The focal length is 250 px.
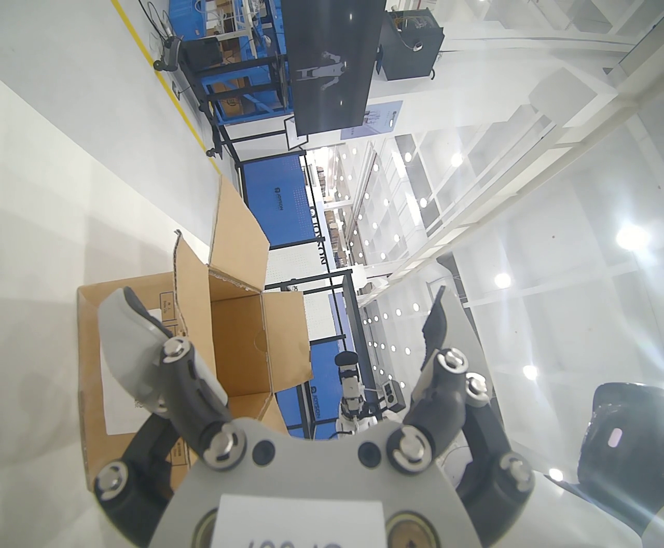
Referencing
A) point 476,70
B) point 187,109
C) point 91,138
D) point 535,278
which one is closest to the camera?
point 91,138

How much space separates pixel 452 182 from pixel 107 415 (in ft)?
18.914

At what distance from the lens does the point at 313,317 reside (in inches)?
129.13

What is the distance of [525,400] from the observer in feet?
13.418

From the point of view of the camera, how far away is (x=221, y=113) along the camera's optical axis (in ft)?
9.373

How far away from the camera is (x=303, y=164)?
370.9cm

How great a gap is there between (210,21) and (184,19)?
9.29 inches

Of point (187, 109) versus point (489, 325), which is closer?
point (187, 109)

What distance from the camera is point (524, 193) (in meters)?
4.121

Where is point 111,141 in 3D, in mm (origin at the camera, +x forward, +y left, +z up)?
(1247, 1092, 728)

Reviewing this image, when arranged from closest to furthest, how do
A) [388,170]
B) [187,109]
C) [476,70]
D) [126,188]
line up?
[126,188] → [187,109] → [476,70] → [388,170]

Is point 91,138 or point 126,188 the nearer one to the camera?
point 126,188

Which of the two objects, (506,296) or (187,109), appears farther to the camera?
(506,296)

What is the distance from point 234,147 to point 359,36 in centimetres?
217.5

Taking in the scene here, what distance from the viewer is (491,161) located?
417.8 centimetres

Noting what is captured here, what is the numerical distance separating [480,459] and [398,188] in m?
6.106

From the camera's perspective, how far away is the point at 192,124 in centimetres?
235.4

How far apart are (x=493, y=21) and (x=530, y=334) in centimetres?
463.7

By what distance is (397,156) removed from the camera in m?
5.286

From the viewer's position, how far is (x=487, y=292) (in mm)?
4639

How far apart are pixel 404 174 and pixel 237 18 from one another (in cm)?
420.1

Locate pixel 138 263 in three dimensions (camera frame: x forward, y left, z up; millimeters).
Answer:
(398, 293, 24)

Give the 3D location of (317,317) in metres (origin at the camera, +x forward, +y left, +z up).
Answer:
(3.276, -0.005, -0.511)
